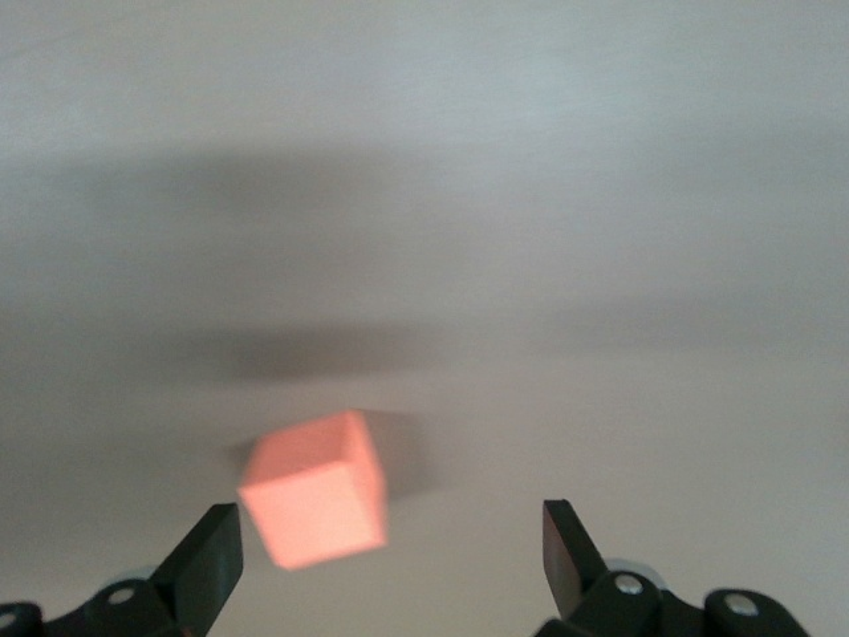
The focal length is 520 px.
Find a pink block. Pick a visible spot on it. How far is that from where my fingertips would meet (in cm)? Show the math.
Where the fingertips would meet: at (394, 507), depth: about 16.4 cm
Pink block: at (313, 487), depth: about 27.9 cm
Forward = object depth - fingertip depth = 27.9 - 16.4 = 11.5 cm
Right of the fingertips: about -5.1 cm
Down from the fingertips: about 3.1 cm
Distance = sqrt(forward^2 + right^2 + down^2) = sqrt(11.5^2 + (-5.1)^2 + 3.1^2) = 13.0 cm
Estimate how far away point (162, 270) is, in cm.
29.2
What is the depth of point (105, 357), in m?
0.306
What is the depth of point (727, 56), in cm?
27.7
